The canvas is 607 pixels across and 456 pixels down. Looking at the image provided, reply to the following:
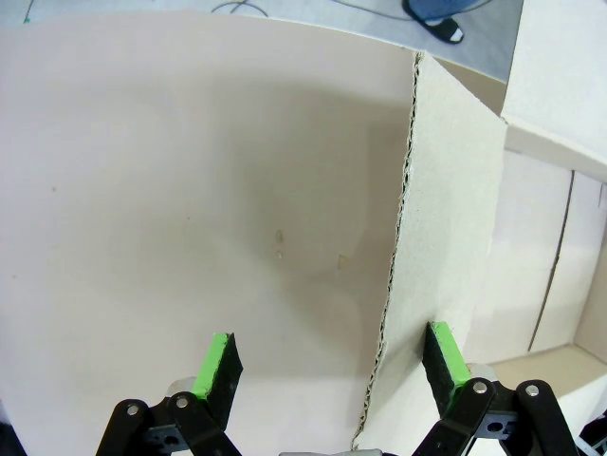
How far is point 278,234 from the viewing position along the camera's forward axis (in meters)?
0.269

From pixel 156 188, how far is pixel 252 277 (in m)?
0.103

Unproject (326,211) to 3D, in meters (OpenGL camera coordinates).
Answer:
(0.018, 0.017, -0.273)

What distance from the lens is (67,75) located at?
0.206m

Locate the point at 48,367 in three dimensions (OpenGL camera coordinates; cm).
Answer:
(-24.8, -13.0, -25.2)

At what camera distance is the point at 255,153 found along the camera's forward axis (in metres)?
0.252

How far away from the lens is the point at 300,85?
0.808 ft

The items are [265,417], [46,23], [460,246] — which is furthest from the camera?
[265,417]

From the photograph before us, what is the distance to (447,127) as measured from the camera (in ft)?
0.389

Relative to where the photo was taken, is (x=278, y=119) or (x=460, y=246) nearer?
(x=460, y=246)

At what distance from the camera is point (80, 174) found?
8.93 inches

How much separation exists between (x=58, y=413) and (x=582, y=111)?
55.4 centimetres

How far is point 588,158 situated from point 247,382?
361 mm

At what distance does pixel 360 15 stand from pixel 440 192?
3.805 feet

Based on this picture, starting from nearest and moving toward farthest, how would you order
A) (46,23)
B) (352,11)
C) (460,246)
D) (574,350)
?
(460,246) < (46,23) < (574,350) < (352,11)

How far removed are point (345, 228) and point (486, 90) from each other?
194 mm

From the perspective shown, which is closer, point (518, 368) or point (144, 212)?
point (144, 212)

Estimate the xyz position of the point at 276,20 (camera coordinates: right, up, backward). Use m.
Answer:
(-0.021, 0.164, -0.231)

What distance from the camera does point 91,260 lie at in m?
0.243

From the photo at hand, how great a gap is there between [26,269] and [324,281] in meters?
0.266

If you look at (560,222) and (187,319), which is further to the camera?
(560,222)

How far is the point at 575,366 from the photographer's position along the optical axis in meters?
0.329

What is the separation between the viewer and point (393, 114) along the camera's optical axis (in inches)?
10.45
